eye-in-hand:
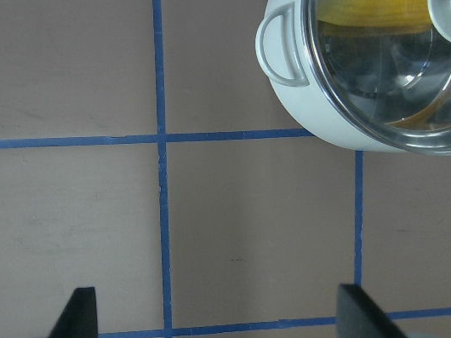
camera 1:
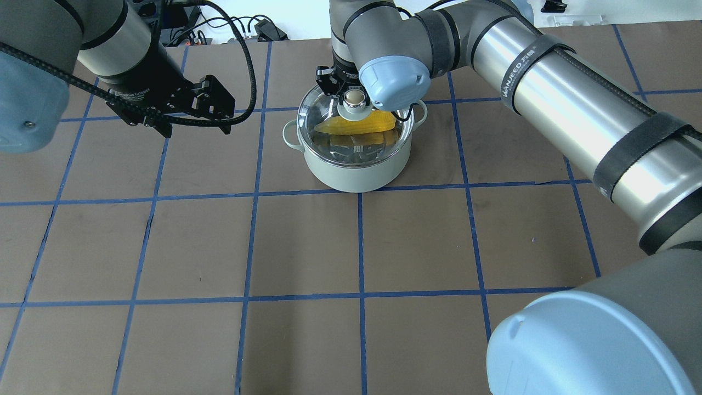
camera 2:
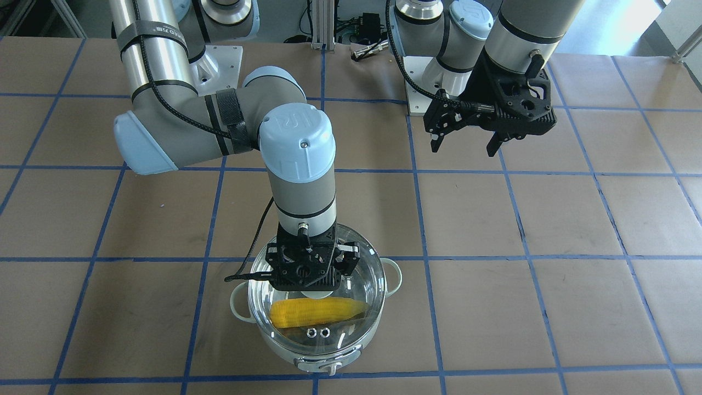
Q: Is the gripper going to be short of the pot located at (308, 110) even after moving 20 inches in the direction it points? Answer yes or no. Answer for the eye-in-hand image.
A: No.
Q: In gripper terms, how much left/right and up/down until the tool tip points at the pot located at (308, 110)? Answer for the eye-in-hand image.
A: The planar move that aligns the end effector with the pot located at (308, 110) is 4.2 inches right and 3.0 inches up.
